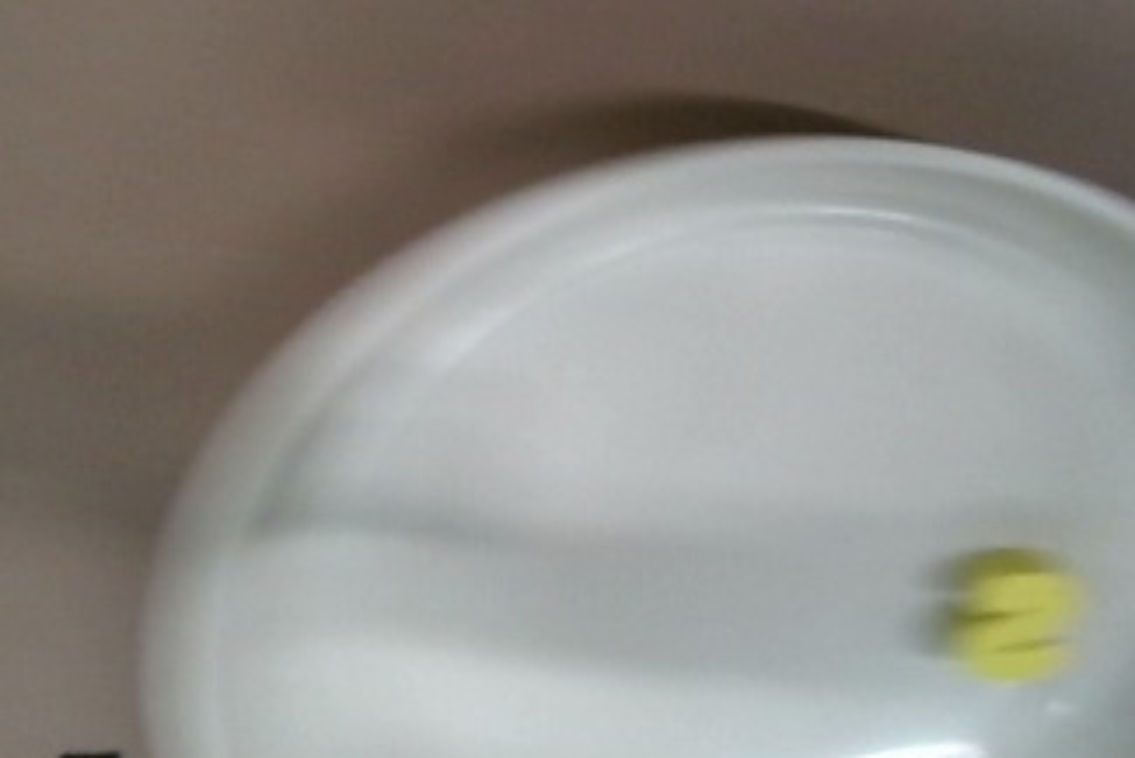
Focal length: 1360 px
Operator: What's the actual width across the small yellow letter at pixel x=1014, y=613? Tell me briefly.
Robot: About 2.2cm.
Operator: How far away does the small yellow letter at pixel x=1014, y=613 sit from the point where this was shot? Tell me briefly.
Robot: Close to 23.9cm.
